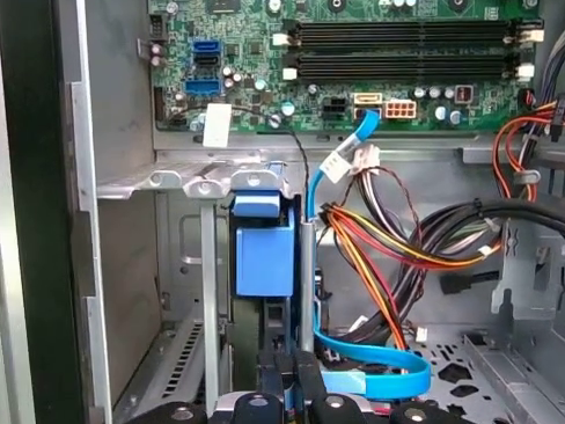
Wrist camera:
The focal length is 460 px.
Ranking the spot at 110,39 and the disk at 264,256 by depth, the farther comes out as the spot at 110,39.
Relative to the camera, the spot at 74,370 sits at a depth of 6.5 inches.
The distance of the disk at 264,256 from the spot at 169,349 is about 5.8 inches.
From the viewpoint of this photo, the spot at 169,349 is 11.2 inches away.
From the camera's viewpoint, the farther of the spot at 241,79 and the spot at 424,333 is the spot at 424,333.
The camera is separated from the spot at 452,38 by 11.2 inches.
